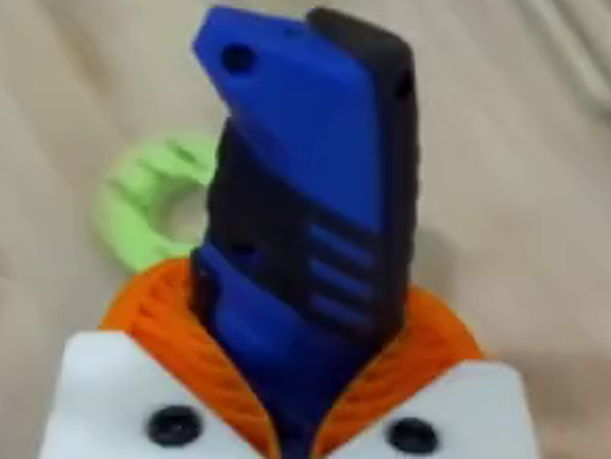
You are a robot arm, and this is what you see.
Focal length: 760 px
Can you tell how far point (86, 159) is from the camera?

45.2cm

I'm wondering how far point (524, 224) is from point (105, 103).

25.6cm

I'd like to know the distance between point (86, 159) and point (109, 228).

5.3cm

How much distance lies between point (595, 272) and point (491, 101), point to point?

11.2cm

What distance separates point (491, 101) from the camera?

44.3cm

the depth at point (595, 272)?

42.7cm

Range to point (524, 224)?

43.2cm

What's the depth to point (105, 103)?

45.7cm

